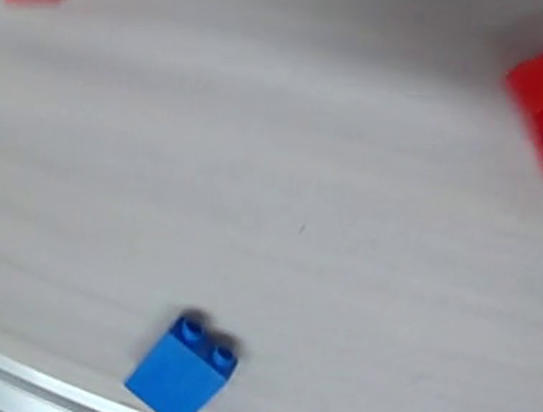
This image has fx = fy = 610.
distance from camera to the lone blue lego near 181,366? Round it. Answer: ~23 cm
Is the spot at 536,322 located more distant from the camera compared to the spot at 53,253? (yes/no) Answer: no
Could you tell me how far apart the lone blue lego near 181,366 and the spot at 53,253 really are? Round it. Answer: ~8 cm
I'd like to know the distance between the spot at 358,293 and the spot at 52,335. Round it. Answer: ~14 cm
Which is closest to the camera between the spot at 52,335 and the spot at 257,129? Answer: the spot at 257,129
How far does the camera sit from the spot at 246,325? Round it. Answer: ~24 cm
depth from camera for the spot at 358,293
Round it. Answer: ~22 cm
